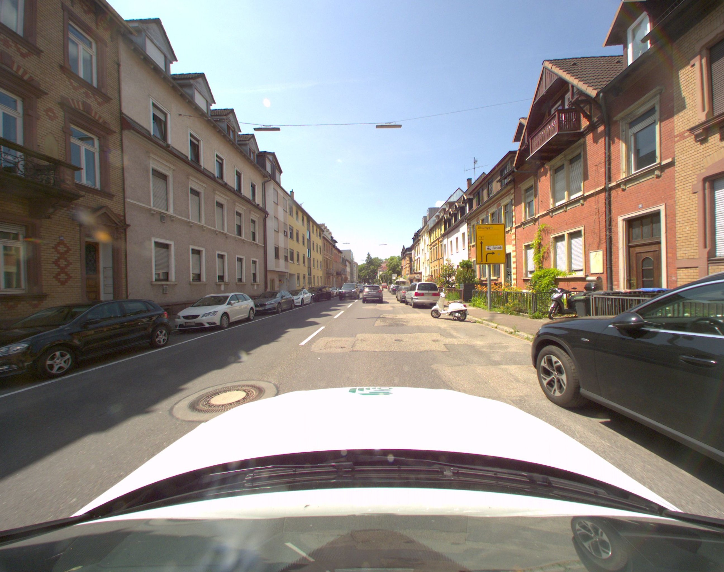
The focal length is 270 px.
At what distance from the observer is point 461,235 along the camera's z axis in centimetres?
2849

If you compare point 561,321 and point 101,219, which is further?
point 101,219

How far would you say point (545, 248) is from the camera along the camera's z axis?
541 inches

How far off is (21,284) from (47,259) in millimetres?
899

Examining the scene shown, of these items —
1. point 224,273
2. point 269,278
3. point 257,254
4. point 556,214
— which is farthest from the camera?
point 269,278

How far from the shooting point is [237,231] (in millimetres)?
20085

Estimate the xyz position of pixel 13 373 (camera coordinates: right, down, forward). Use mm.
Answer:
(-6161, 1529, 4721)

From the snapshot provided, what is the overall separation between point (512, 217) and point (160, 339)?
1885 centimetres

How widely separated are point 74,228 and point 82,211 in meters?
0.68

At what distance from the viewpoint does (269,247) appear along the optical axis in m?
24.8

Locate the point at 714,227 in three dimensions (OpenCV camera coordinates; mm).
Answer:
(9121, -1484, 7119)

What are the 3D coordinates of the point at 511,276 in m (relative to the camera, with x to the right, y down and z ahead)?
(9.74, -0.49, 18.27)

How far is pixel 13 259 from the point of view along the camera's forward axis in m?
8.06

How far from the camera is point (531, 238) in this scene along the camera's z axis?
15.4m

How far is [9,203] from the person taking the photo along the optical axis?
750 cm

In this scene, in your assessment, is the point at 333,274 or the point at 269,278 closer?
the point at 269,278

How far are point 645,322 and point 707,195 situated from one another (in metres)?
8.44

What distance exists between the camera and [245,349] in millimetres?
6937

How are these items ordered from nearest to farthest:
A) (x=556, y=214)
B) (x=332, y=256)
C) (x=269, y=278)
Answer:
(x=556, y=214) < (x=269, y=278) < (x=332, y=256)

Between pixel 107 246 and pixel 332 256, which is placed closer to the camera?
pixel 107 246

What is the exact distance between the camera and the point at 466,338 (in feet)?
25.4

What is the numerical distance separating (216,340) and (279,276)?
72.5ft

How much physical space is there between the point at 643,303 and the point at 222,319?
11.7 metres
